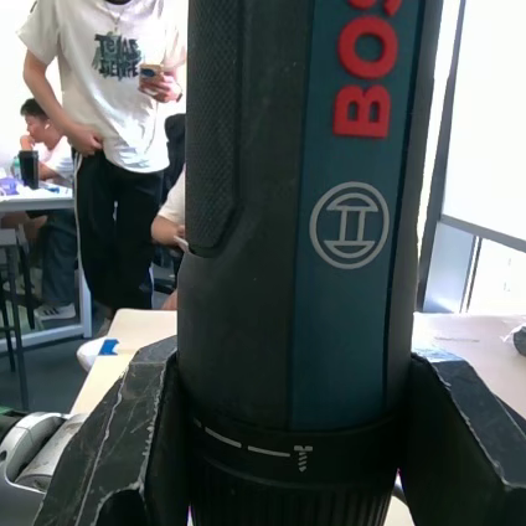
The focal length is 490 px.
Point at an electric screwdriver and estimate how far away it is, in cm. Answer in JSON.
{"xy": [309, 98], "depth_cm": 5.9}
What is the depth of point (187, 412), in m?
0.078
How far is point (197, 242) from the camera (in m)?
0.070
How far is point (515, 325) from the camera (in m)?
0.695
